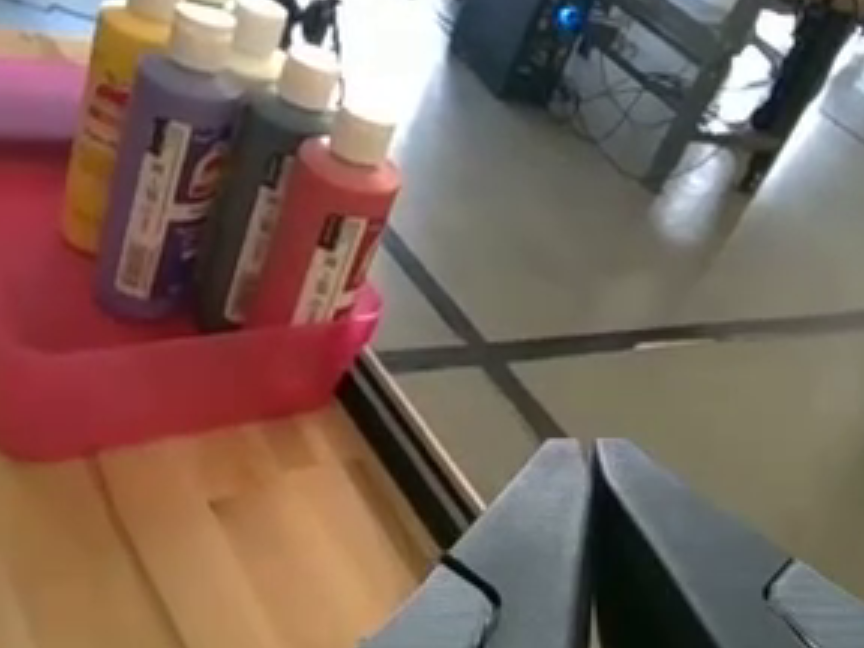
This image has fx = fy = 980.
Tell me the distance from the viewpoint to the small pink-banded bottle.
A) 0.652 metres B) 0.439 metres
B
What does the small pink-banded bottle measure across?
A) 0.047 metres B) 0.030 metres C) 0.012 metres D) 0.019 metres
A
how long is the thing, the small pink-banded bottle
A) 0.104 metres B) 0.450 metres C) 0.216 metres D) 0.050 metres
A
